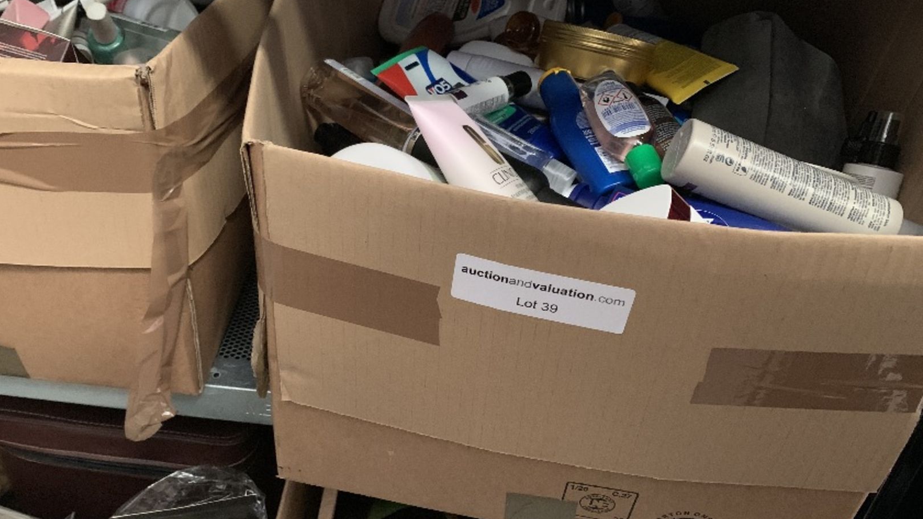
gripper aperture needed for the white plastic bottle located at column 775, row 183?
4.9 centimeters.
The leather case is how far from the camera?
114.3 centimeters.
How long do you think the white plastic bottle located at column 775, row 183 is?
19.2 centimeters.
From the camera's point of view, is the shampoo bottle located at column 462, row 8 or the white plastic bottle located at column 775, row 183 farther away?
The shampoo bottle.
